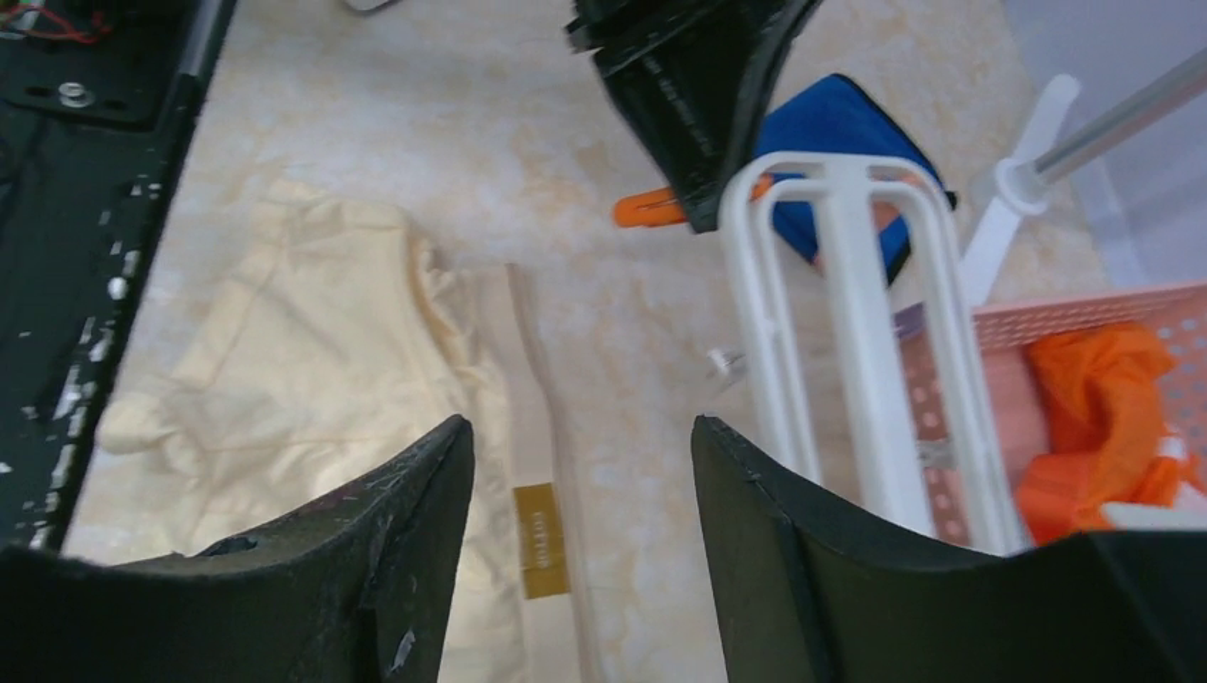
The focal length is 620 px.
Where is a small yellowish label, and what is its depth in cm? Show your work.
Pixel: (543, 541)
Edges: (535, 486), (547, 594)
Size in pixels = √((547 - 535)² + (594 - 486)²) = 109 px
Actual size ≈ 5.5 cm
Depth = focal length × actual size / size in pixels = 620 × 5.5 / 109 = 31.3 cm
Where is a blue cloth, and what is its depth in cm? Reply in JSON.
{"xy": [831, 120], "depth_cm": 47.9}
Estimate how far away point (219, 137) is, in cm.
36.0
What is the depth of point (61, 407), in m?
0.284
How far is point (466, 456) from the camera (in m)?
0.137
